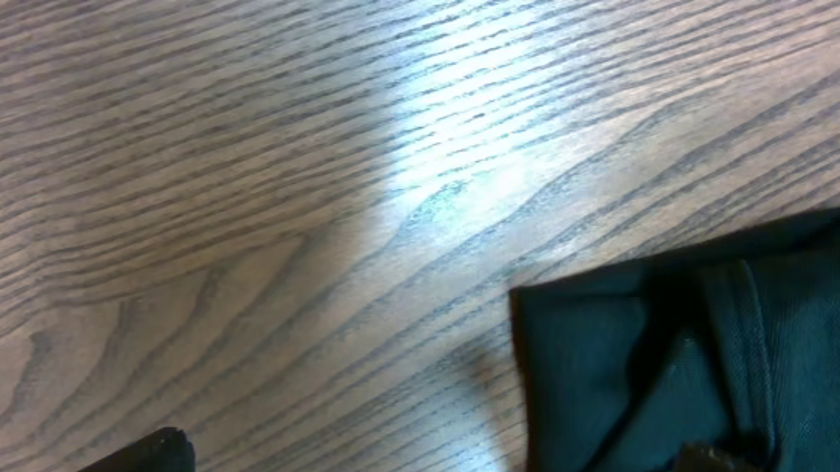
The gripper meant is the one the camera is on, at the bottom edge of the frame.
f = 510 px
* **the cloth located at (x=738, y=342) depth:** 6 in
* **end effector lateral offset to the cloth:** right: 3 in
